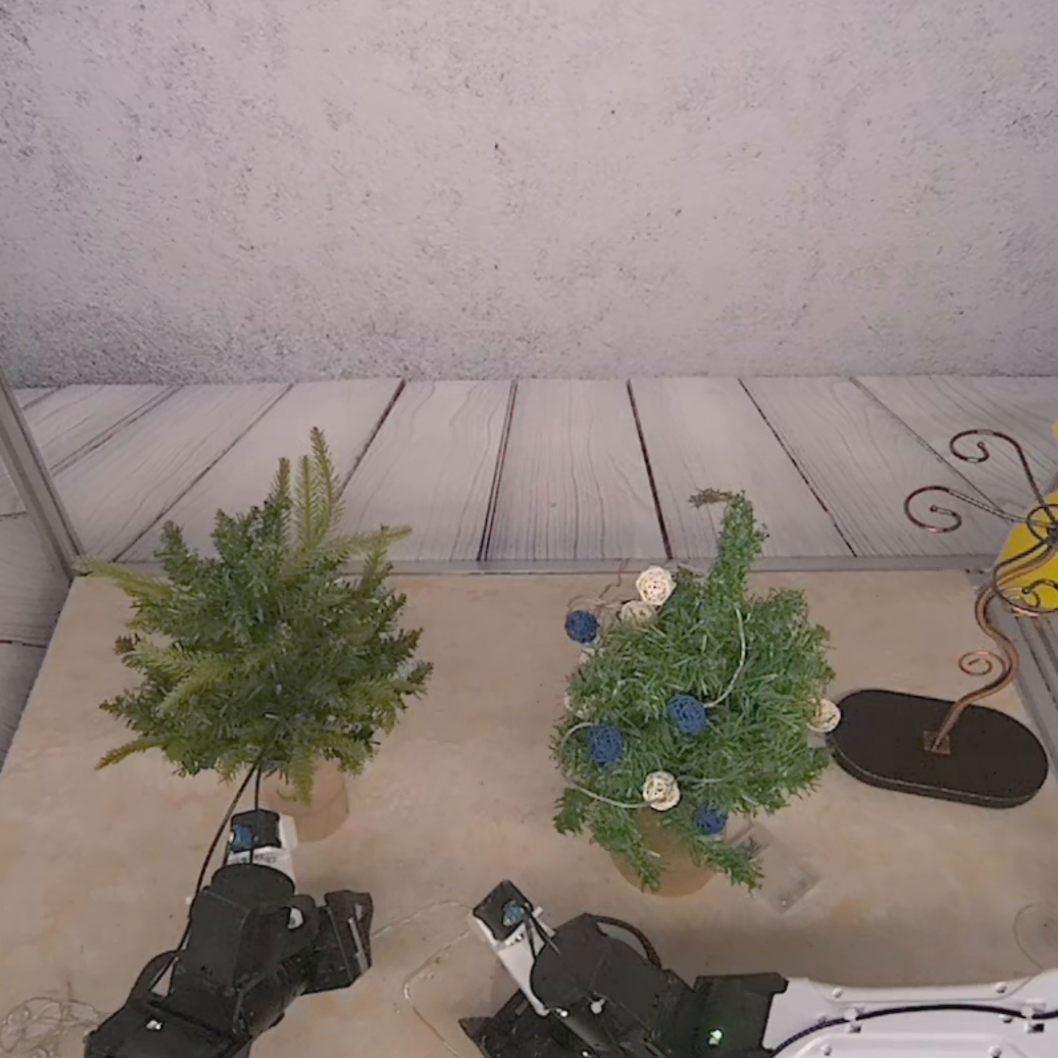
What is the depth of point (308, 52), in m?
0.842
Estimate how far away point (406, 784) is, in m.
1.040
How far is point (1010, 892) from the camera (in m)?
0.957
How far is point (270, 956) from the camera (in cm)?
67.6
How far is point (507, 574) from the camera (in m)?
1.275
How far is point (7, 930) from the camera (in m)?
0.948
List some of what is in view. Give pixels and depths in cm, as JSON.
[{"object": "small christmas tree wooden base", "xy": [660, 852], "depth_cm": 83.5}, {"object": "left fern tree wooden base", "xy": [276, 643], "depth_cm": 72.2}, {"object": "yellow plastic goblet", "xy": [1050, 556], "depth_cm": 84.0}]
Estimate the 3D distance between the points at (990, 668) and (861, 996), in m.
0.498
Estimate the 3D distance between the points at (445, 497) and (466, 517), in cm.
4.0
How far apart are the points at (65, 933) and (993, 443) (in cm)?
95.6
